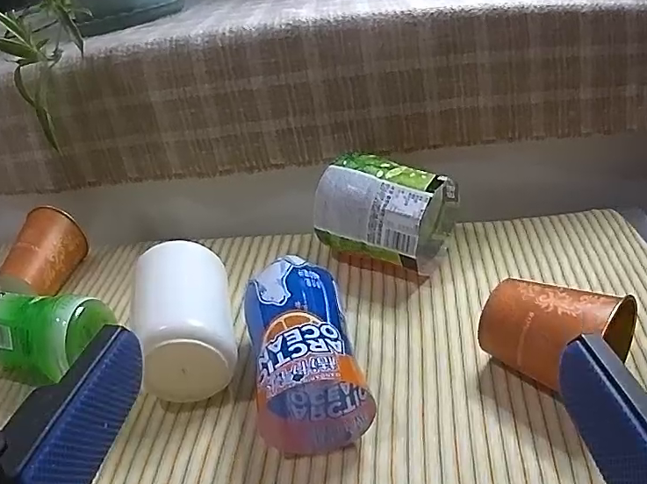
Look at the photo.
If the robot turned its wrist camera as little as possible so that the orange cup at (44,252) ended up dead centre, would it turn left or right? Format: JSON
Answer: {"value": "left"}
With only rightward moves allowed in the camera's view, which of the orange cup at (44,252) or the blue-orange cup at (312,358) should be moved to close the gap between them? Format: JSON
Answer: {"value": "the orange cup"}
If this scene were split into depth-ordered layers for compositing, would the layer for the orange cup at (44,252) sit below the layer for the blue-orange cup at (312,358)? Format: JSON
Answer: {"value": "yes"}
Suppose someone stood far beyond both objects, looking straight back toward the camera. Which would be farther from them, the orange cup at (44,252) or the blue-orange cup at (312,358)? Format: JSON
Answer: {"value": "the blue-orange cup"}
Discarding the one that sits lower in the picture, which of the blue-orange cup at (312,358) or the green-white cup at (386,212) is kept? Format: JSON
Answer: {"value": "the green-white cup"}
